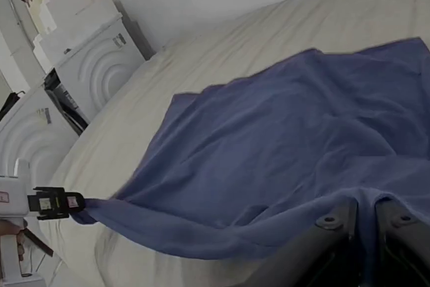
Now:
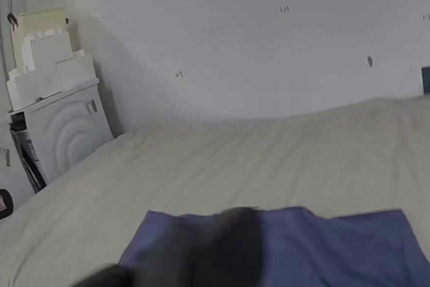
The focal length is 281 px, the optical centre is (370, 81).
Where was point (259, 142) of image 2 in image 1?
[279, 16]
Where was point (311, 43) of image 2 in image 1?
out of view
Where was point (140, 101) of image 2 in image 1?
[165, 19]
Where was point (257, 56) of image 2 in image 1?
out of view
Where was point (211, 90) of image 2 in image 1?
out of view
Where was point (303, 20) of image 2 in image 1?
out of view
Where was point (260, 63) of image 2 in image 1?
out of view
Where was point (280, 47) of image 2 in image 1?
out of view
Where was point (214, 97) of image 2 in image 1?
out of view
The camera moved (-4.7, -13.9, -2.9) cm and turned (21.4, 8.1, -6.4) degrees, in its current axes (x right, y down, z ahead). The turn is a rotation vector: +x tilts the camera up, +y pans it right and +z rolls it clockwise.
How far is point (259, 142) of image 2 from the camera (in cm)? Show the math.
In image 1: (279, 16)
Lens distortion: too large to triangulate
Estimated depth ≈ 94.7 cm
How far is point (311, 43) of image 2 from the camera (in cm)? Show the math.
In image 1: out of view, so can't triangulate
Estimated depth ≈ 121.4 cm
